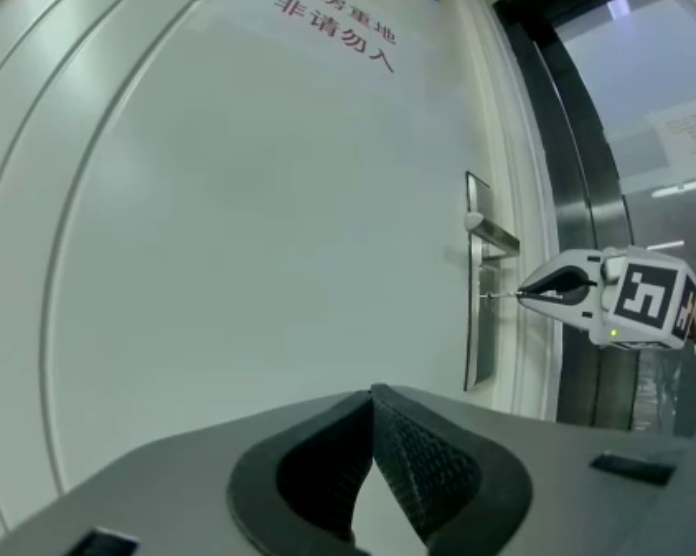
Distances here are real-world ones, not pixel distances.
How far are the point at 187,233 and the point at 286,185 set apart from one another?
0.298 ft

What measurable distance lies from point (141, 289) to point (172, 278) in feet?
0.078

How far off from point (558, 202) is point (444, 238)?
21.10 inches

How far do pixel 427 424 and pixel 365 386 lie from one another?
0.169 metres

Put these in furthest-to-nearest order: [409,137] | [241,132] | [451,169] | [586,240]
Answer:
[586,240], [451,169], [409,137], [241,132]

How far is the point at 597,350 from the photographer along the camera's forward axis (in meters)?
0.404

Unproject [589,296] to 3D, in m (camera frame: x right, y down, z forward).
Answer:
(0.270, 0.023, 0.206)

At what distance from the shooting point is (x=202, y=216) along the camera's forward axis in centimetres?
17.4

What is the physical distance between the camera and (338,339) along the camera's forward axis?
224 mm

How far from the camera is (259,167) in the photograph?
0.198 m

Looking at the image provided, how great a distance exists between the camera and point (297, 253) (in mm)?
211

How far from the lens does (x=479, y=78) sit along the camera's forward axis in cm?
43.9

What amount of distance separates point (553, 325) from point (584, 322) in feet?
0.655

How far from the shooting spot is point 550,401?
348 mm

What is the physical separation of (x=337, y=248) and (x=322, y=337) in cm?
8.2

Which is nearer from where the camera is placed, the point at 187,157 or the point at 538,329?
the point at 187,157

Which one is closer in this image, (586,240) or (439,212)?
(439,212)

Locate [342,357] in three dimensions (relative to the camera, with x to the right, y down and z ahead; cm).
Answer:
(-0.6, 7.3, 22.4)

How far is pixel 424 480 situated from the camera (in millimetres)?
70

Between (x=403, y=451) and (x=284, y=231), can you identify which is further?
(x=284, y=231)

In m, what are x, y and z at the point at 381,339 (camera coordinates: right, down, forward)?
(0.034, 0.063, 0.247)

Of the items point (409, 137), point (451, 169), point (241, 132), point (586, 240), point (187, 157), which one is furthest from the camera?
point (586, 240)

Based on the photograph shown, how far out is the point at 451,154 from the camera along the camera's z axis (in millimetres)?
340
